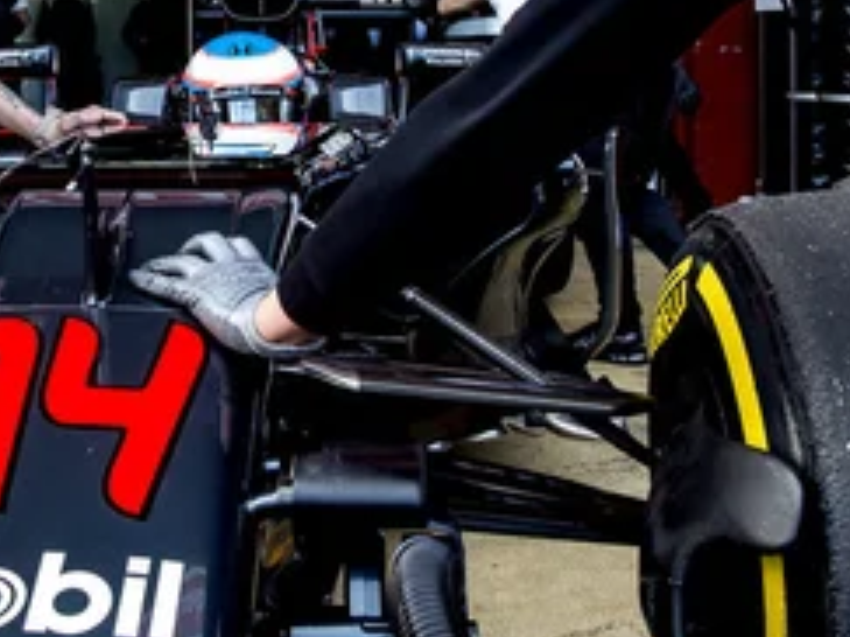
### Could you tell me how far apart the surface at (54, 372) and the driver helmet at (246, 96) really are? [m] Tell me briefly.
About 1.19m.

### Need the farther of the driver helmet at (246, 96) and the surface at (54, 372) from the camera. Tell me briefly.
The driver helmet at (246, 96) is further away.

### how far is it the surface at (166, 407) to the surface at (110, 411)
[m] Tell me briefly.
Roughly 0.06m.

